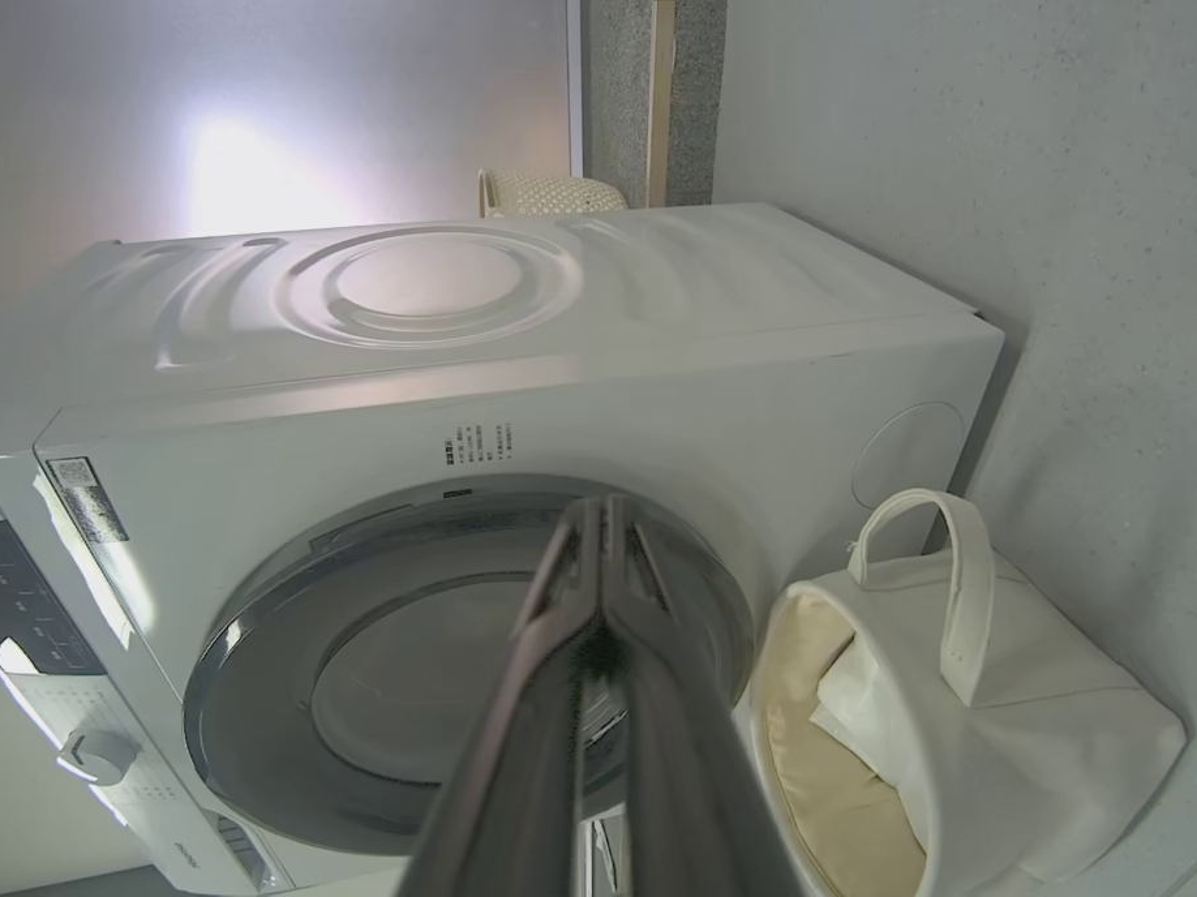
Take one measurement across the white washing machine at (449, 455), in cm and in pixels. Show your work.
True size ≈ 74.5 cm
Endpoints: (1, 672), (864, 255)
Size in the image = √((864 − 1)² + (672 − 255)²) = 958 px
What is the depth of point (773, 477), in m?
0.48
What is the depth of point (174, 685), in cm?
44.7
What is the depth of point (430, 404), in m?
0.39
